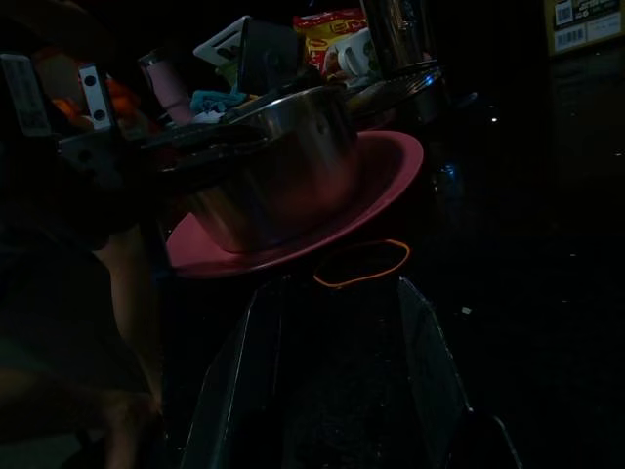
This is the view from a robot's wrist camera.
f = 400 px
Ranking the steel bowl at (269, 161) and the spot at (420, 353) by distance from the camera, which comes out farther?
the steel bowl at (269, 161)
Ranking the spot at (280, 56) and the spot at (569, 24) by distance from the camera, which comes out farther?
the spot at (280, 56)
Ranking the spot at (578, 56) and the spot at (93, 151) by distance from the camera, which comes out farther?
the spot at (578, 56)
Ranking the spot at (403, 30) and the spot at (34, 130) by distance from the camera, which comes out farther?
the spot at (403, 30)
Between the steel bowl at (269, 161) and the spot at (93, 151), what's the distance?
97 millimeters
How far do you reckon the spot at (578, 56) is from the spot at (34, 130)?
488 millimeters
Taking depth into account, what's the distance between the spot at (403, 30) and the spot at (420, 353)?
418 millimeters
